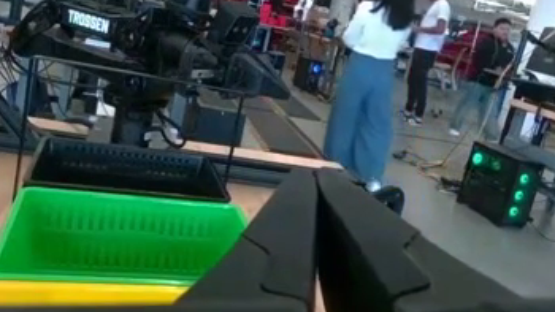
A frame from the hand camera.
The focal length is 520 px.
Prompt: distance from camera to the green basket at <118, 232> (cm)?
Response: 37 centimetres, roughly.

Prompt: Report the depth value at the point at <460, 125>. [cm]
Response: Looks like 537 centimetres.

Prompt: distance from camera to the point at <527, 165> (cm)?
Response: The camera is 364 centimetres from the point at <527, 165>.

Prompt: What's farther from the viewpoint: the point at <70, 274> or the point at <451, 84>?
Response: The point at <451, 84> is further away.

Prompt: distance from the point at <459, 132> to the green basket at <118, 232> (cm)?
Response: They're about 542 centimetres apart.

Prompt: How far is the point at <459, 132> from where the picture was taken (cm)?
Response: It's about 539 centimetres away.

Prompt: The point at <70, 274> is how far from the point at <211, 79> (cm)?
Response: Roughly 33 centimetres in a straight line.

Prompt: What's the camera depth reading for the point at <211, 79> (cm)?
Response: I'd say 64 centimetres.

